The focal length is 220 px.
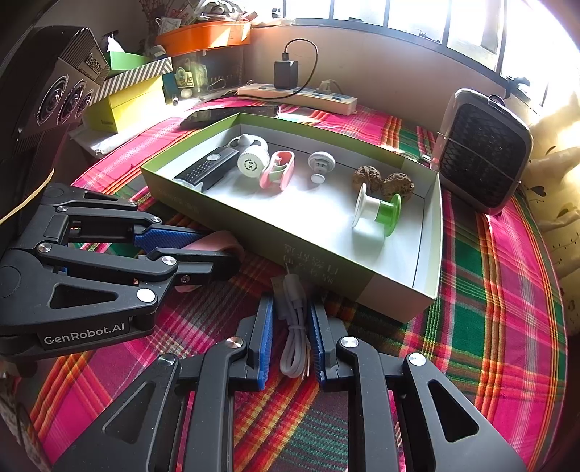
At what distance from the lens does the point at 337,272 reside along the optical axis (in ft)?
0.382

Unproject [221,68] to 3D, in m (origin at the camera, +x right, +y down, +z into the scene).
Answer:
(-0.183, -0.480, 0.453)

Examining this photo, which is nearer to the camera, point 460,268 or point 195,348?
point 195,348

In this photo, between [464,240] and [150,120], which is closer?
[464,240]

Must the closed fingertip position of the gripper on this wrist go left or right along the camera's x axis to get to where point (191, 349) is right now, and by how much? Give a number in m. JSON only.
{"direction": "left", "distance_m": 0.056}

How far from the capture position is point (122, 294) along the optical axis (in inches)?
2.41

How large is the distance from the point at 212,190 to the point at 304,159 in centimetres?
10.2

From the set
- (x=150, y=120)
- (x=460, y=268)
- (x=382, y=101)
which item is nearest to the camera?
(x=460, y=268)

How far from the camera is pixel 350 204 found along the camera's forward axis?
0.186 meters

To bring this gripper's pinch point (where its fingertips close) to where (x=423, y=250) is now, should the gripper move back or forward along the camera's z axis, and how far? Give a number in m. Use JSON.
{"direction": "forward", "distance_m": 0.020}

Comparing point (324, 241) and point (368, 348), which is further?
point (324, 241)

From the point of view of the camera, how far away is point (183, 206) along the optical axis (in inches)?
6.24

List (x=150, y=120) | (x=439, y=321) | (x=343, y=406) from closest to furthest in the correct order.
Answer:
(x=343, y=406)
(x=439, y=321)
(x=150, y=120)

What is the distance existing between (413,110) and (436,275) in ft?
1.561

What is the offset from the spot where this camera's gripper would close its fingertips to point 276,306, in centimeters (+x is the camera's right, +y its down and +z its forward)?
(-0.7, -0.2, -1.3)

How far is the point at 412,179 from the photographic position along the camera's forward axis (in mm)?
192

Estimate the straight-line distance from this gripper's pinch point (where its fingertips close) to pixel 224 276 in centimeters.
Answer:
4.3

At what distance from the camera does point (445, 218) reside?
188 mm

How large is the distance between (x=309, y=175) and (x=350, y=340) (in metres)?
0.168

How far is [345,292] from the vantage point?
0.126 m

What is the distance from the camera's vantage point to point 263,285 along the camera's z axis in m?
0.137

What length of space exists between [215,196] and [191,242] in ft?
0.232

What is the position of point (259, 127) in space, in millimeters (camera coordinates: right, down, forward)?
(-36, -139, 243)

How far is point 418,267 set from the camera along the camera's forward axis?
0.143 meters

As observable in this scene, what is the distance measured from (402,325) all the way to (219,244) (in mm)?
124

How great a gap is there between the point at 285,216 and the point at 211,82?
545 mm

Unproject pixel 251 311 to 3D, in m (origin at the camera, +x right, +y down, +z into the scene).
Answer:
(-0.022, 0.040, 0.126)
